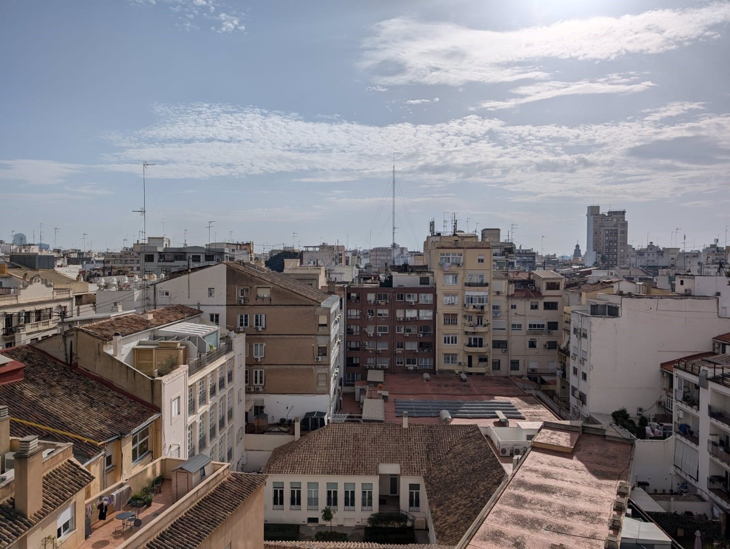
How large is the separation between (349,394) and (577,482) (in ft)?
109

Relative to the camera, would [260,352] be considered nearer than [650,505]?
No

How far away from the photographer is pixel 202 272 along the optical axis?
41.4 m

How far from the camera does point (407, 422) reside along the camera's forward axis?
3516 cm

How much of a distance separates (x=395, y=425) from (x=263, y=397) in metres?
11.6

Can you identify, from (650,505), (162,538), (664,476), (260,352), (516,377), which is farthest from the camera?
(516,377)

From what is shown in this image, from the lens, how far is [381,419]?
3744 centimetres

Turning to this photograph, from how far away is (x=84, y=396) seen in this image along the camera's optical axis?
2248 cm

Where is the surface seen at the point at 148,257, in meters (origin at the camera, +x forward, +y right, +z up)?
(73.38, -29.49, 2.38)

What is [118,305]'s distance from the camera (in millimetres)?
36938

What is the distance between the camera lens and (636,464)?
34.1 metres

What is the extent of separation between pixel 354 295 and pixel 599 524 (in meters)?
41.6

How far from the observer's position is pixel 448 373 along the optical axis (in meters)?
58.6

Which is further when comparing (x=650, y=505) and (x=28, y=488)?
(x=650, y=505)

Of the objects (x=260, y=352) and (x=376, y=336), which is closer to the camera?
(x=260, y=352)

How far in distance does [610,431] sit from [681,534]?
6.00 metres

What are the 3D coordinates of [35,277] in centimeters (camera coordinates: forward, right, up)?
(4062, -2480, -20)

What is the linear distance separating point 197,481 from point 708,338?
1618 inches

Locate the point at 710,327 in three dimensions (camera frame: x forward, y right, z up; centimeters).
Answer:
(4172, 2667, -409)

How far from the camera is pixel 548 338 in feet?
198

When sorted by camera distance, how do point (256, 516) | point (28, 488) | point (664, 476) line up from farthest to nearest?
point (664, 476) > point (256, 516) > point (28, 488)

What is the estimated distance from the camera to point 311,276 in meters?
61.3

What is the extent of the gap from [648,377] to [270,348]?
29.4 meters
